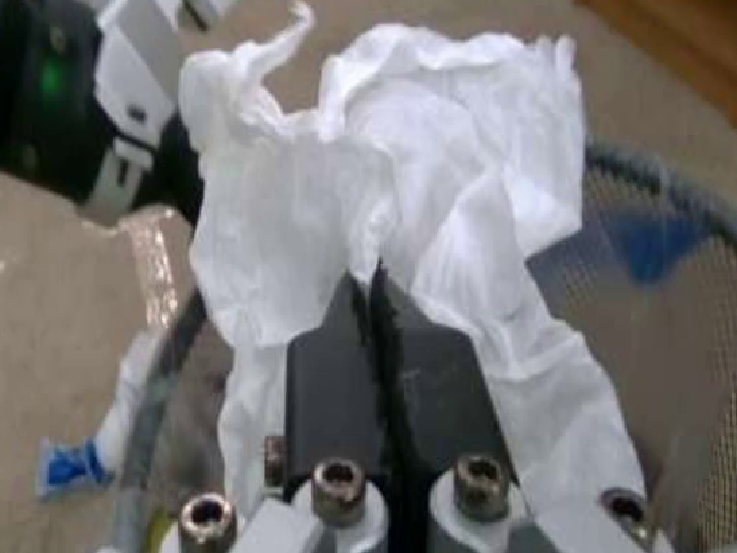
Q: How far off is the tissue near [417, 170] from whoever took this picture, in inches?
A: 5.9 in
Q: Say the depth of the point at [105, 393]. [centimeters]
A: 71.1 cm
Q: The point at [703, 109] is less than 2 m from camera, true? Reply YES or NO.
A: YES
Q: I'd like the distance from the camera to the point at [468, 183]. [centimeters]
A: 15.1 cm
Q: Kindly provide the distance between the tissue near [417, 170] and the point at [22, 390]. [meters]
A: 0.698 m
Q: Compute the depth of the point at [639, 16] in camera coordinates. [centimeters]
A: 115.6 cm
